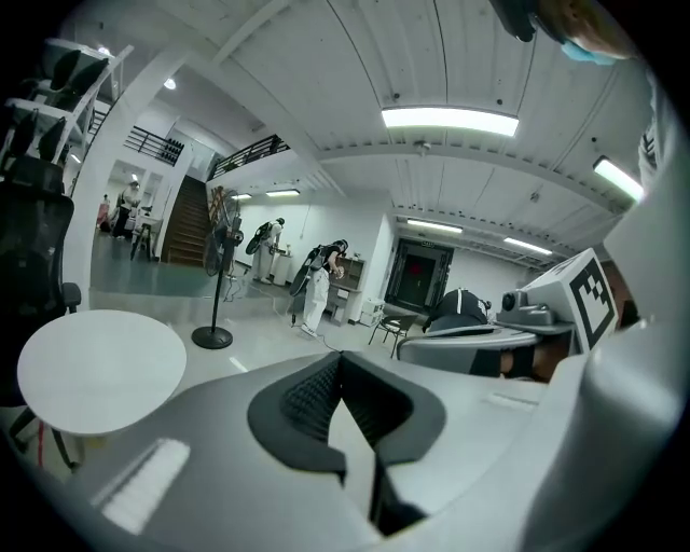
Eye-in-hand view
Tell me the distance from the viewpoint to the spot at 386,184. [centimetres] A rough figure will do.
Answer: approximately 301cm
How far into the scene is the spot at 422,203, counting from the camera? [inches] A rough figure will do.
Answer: approximately 129in
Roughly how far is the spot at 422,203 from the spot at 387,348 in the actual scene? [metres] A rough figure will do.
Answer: approximately 3.13m
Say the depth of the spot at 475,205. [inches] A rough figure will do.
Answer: approximately 100in
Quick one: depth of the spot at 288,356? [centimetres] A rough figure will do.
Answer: approximately 156cm
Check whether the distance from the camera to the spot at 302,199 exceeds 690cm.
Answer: no
